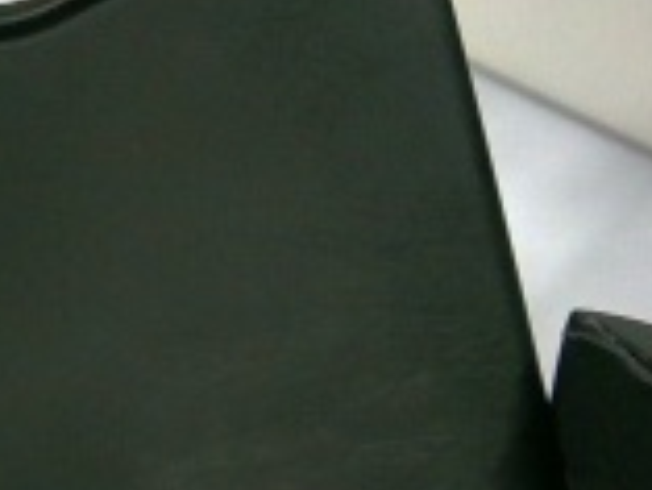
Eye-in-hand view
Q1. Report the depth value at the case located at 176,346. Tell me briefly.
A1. Approximately 10.9 cm.

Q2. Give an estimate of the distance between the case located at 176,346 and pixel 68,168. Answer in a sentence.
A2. I get 3.6 cm.

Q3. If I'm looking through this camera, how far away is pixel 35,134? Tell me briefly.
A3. 13.2 cm.

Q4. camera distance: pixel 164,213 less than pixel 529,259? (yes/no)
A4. yes

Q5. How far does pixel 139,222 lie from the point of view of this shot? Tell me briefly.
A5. 12.2 cm from the camera.

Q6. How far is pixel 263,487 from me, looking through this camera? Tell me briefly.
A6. Estimated at 9.8 cm.

